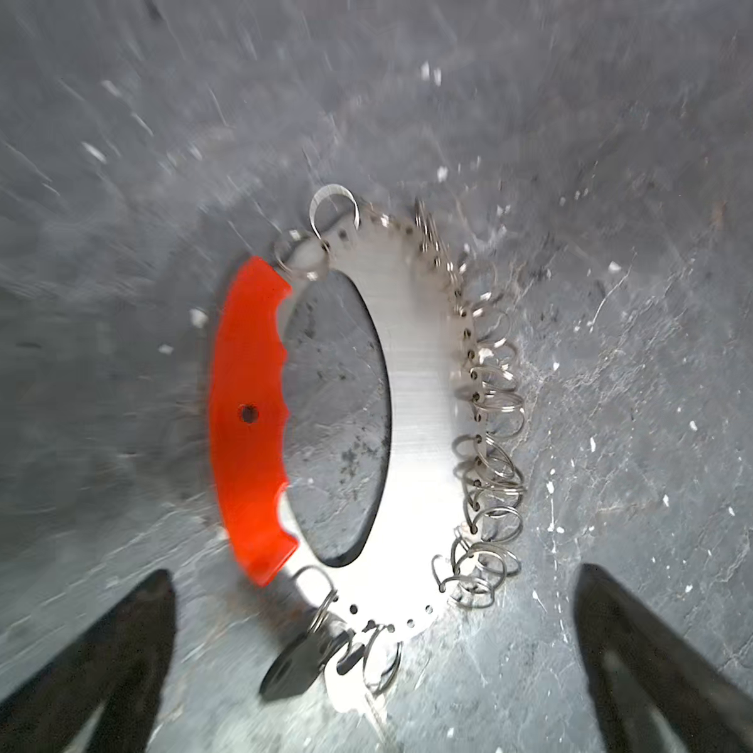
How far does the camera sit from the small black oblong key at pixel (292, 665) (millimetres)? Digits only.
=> 157
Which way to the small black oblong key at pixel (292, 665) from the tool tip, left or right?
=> left
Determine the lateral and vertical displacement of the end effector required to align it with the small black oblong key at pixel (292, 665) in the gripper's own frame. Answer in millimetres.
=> 31 to the left and 78 down
